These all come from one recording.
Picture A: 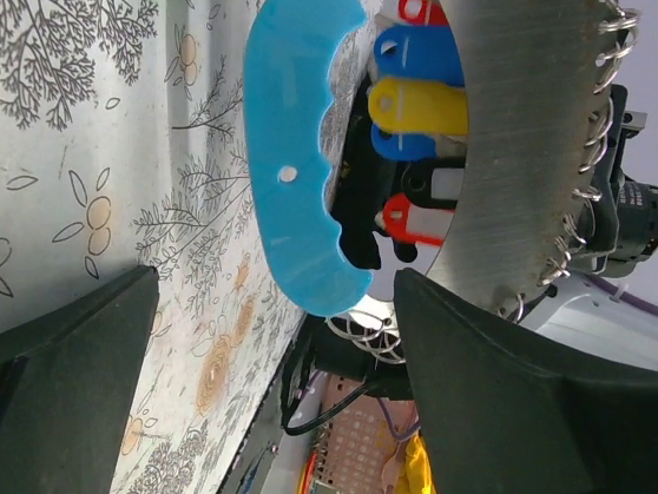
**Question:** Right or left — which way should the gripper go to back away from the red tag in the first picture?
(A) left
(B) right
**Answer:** A

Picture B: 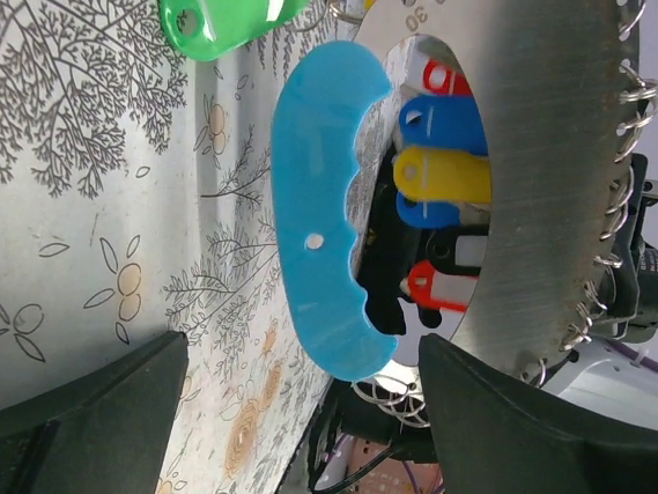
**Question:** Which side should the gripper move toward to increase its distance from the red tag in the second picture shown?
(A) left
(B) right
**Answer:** A

